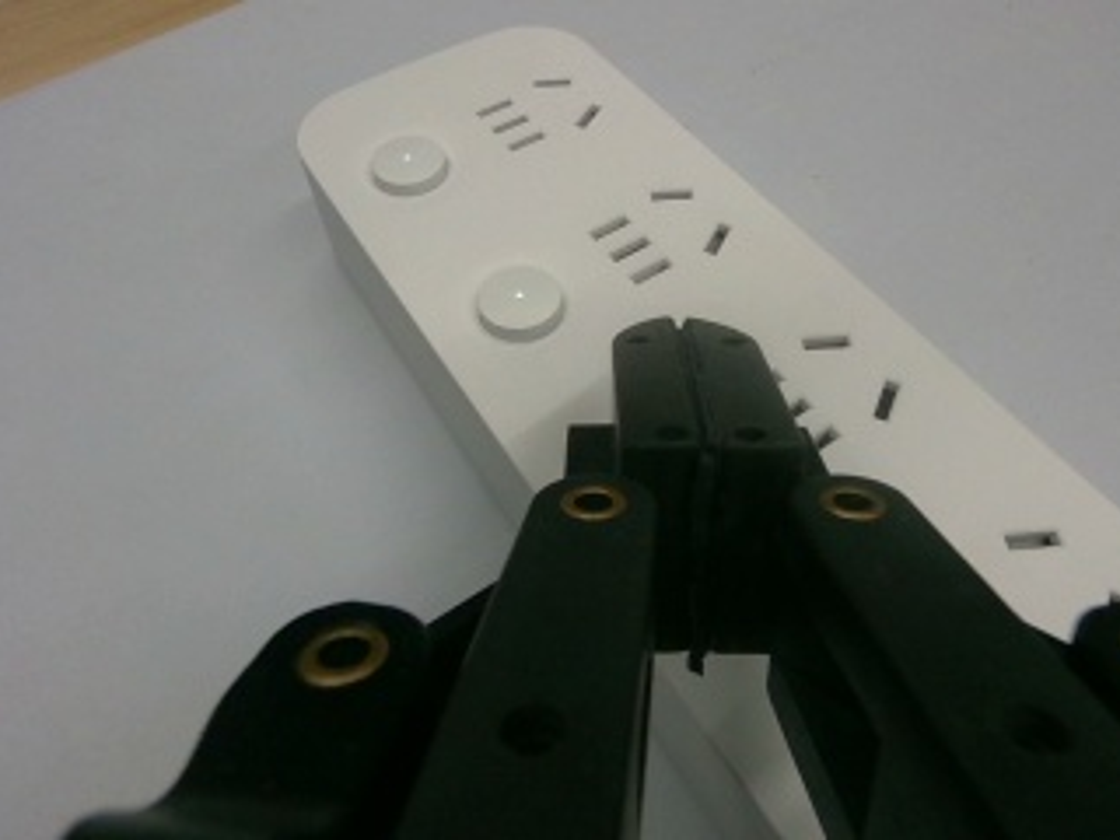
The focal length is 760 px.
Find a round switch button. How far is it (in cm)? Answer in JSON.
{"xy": [407, 166], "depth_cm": 14.3}
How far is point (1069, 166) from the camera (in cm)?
19.7
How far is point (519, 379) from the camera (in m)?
0.120
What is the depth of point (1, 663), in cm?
12.9
